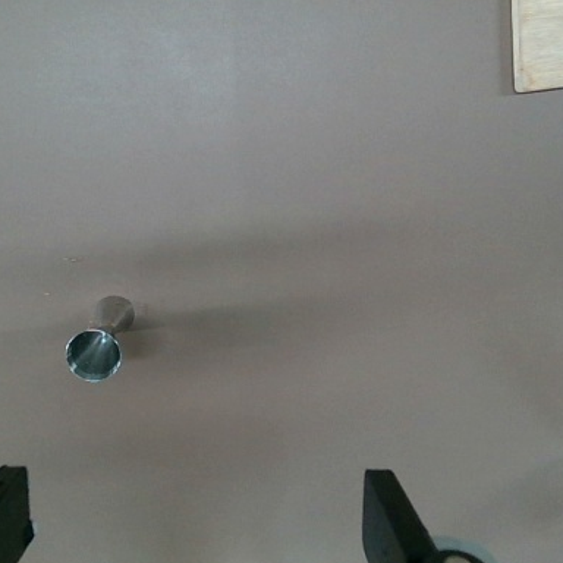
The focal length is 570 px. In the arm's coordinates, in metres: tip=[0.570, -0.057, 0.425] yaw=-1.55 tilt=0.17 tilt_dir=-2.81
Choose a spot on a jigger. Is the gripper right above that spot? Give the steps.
Jigger: at (94, 358)
Where the gripper would land: (201, 217)
Error right in the picture ≈ -0.099 m
Error up in the picture ≈ -0.107 m
Picture right, in the arm's axes = (cos(yaw), sin(yaw)) = (cos(-1.55), sin(-1.55)) = (0.021, -1.000)
Picture up, in the arm's axes = (-sin(yaw), cos(yaw)) = (1.000, 0.021)
Move = error right · picture right + error up · picture up = -0.099 · (0.021, -1.000) + (-0.107) · (1.000, 0.021) = (-0.109, 0.097) m
New position = tip + move = (0.570, -0.057) + (-0.109, 0.097) = (0.461, 0.040) m
Distance to move = √((-0.109)² + 0.097²) = 0.146 m
Lined up (within 0.02 m)? 0.146 ≥ 0.02, so no
